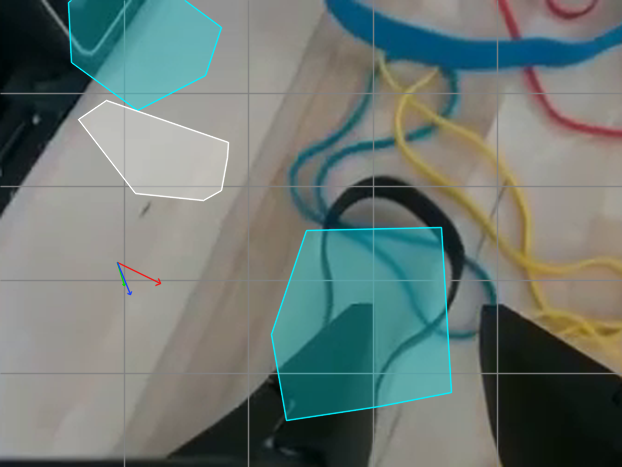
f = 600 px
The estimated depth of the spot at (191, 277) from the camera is 20.2 cm.
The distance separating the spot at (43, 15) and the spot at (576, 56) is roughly 17.9 cm.
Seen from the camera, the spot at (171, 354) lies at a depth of 19.4 cm.
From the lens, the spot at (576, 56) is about 21.0 cm away.
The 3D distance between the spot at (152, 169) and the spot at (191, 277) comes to 4.2 cm.
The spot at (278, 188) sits 21.1 cm from the camera.
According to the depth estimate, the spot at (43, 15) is 19.5 cm from the camera.
